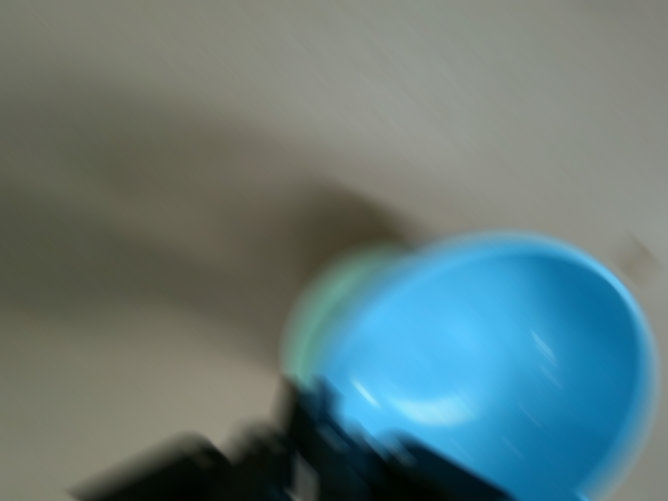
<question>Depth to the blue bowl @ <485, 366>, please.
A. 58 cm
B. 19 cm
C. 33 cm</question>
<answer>B</answer>
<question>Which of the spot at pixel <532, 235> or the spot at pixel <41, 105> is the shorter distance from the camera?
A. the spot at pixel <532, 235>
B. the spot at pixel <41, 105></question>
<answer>B</answer>
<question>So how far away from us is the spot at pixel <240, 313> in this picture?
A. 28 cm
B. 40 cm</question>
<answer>A</answer>
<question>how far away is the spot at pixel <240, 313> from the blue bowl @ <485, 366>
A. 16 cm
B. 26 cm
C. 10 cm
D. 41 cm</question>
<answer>A</answer>
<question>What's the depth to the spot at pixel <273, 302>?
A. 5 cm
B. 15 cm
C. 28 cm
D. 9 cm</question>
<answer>C</answer>
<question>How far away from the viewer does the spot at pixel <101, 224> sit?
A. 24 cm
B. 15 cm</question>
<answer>A</answer>
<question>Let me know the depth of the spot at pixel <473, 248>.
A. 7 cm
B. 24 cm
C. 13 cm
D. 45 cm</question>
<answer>C</answer>
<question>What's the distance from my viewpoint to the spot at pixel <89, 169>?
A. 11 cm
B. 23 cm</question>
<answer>B</answer>
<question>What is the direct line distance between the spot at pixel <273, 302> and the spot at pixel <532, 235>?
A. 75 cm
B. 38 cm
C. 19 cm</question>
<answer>C</answer>
